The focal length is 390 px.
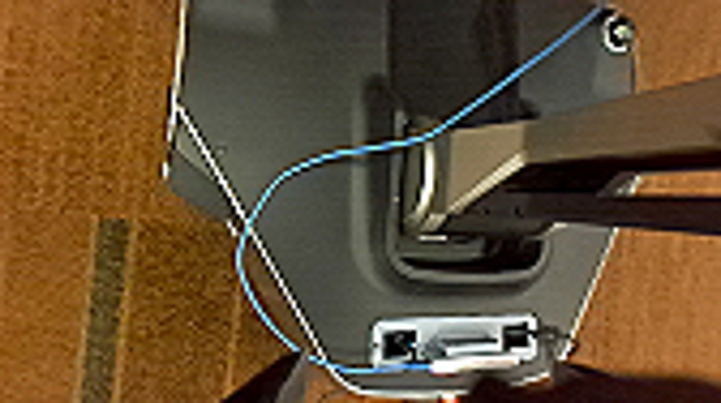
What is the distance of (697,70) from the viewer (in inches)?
41.93

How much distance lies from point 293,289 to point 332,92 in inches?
8.41

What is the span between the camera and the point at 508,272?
45.0 centimetres

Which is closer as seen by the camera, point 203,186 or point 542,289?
point 203,186

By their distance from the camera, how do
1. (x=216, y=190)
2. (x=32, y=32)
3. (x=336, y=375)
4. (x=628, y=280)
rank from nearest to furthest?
(x=336, y=375) < (x=216, y=190) < (x=32, y=32) < (x=628, y=280)

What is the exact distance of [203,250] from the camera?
680 millimetres

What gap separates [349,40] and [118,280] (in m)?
0.537

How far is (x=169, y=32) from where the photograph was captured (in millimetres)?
655

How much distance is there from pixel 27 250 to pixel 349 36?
59.2cm

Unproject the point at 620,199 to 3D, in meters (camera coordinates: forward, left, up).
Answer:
(0.222, -0.148, 0.001)

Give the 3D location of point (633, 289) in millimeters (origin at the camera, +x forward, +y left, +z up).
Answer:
(1013, -710, -229)

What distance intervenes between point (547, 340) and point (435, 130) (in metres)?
0.321

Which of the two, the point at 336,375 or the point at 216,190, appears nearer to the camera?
the point at 336,375

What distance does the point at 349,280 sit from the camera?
40.5cm

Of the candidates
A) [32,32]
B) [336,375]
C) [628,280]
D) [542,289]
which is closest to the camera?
[336,375]

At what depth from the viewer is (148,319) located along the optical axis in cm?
65.7

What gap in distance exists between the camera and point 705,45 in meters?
1.079

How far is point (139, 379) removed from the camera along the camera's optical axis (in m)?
0.655

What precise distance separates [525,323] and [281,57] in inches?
16.79

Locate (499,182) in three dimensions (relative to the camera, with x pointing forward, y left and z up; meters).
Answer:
(0.307, -0.110, 0.015)

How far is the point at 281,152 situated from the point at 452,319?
26.7 cm

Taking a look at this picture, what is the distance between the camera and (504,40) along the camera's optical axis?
0.542 m

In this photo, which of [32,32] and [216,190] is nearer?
[216,190]
